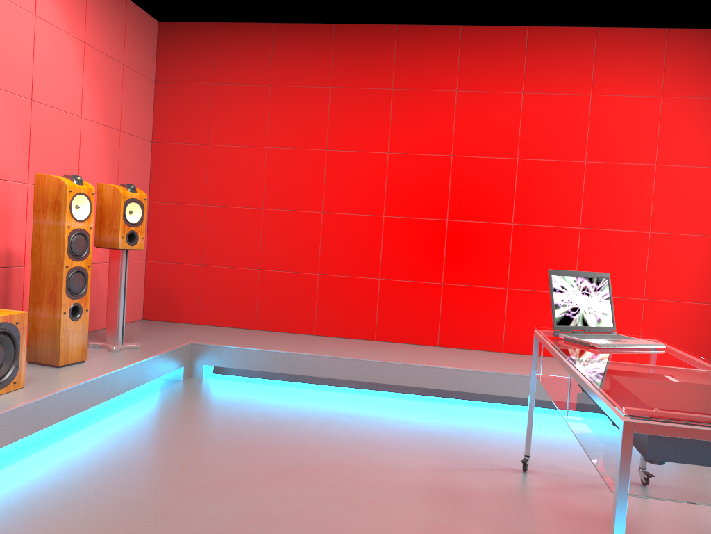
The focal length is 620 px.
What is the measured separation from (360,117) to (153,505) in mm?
3406

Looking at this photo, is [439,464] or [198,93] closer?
[439,464]

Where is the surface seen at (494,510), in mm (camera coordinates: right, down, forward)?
(561, 978, 2483)

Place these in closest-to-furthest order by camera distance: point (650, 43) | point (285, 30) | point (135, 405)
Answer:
point (135, 405)
point (650, 43)
point (285, 30)

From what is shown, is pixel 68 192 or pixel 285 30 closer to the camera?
pixel 68 192

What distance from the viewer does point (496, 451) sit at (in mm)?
3202

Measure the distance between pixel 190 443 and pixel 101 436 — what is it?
1.46ft

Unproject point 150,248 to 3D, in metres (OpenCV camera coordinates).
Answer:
(-1.74, -0.16, 5.21)

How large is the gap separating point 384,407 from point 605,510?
160 cm

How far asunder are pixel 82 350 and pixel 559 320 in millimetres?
2567

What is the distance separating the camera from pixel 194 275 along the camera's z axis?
203 inches

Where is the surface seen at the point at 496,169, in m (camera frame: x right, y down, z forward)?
(1.08, -0.75, 4.75)

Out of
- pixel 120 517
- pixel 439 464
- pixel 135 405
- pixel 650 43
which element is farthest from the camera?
pixel 650 43

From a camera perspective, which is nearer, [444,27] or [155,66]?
[444,27]

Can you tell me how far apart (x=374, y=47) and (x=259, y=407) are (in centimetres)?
291

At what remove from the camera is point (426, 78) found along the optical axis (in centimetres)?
480

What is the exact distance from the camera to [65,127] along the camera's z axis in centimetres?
403

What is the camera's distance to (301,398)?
157 inches

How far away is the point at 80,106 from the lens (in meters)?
4.17

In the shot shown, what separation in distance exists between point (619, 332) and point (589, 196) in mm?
1044

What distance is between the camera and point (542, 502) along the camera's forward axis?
259cm

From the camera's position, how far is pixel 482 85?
15.5ft

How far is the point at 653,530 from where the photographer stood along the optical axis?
2395 mm
